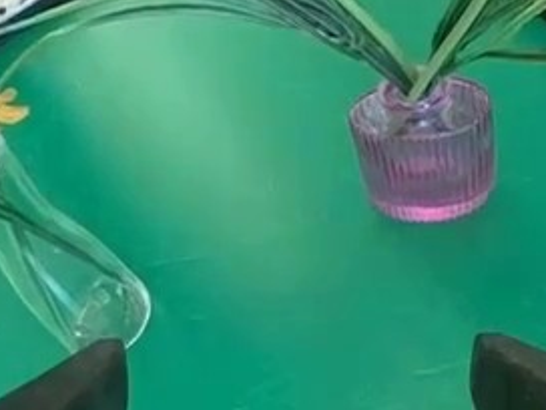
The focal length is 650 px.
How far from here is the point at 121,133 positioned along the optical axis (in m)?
0.503

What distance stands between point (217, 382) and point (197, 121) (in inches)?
8.48

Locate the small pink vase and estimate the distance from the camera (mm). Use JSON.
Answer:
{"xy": [422, 147], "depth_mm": 328}

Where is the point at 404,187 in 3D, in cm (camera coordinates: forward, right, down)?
(35.3, 6.9, -0.9)

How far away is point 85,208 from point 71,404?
0.404 meters

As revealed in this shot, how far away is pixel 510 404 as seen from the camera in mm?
91

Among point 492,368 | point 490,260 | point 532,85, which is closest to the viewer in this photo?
point 492,368

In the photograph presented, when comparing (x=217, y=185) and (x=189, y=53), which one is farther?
(x=189, y=53)

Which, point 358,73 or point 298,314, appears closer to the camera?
point 298,314

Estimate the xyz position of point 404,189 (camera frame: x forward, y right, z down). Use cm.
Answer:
(35.4, 7.0, -0.7)

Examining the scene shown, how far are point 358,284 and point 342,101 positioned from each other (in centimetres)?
14.8

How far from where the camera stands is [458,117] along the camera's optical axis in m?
0.321

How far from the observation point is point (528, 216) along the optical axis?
35.4cm

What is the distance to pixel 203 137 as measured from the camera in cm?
47.3

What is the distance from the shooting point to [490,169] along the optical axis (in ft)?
1.163

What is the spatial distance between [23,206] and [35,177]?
199 mm

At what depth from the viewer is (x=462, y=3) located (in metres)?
0.273

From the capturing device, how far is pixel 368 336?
33.5 cm
